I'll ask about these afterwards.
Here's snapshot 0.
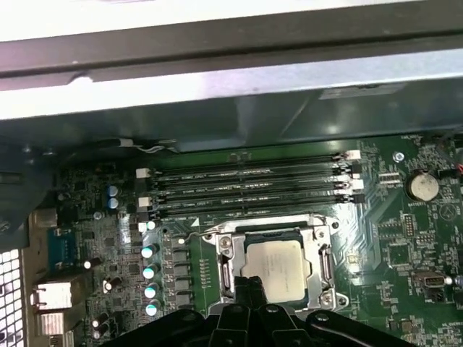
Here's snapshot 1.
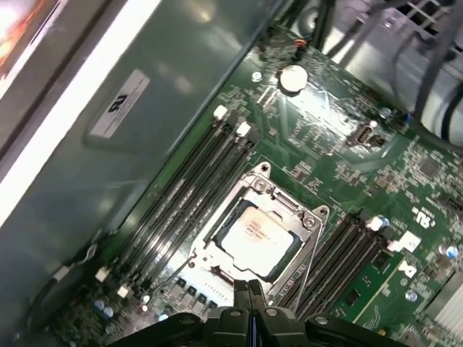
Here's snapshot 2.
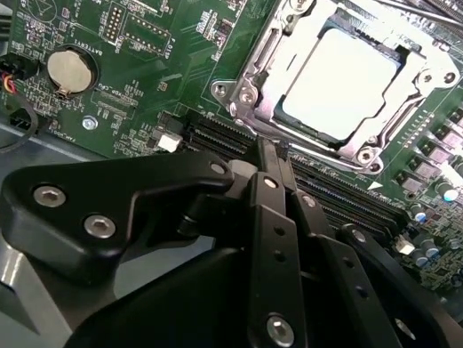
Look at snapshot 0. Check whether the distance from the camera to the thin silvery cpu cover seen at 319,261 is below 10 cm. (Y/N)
N
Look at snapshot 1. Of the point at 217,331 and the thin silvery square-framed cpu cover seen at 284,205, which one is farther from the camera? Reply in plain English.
That's the thin silvery square-framed cpu cover seen at 284,205.
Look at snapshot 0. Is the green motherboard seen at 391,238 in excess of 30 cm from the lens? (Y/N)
N
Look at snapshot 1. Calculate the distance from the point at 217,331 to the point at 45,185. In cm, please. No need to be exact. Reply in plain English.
Roughly 8 cm in a straight line.
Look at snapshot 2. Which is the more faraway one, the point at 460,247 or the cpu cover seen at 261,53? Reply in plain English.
The point at 460,247 is more distant.
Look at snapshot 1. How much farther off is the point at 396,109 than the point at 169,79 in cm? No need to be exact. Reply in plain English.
The point at 396,109 sits 8 cm further back.
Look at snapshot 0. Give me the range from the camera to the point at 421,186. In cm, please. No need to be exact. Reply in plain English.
Roughly 21 cm.
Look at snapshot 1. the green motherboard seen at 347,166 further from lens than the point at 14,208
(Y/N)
Y
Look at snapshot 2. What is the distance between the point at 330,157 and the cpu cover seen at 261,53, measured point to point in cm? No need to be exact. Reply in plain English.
7 cm
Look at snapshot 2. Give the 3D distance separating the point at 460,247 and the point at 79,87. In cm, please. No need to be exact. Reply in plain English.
The distance is about 24 cm.
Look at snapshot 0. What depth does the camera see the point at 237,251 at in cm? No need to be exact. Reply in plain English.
The camera is 20 cm from the point at 237,251.
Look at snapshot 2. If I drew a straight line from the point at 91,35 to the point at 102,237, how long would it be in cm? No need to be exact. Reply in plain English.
The distance is about 12 cm.
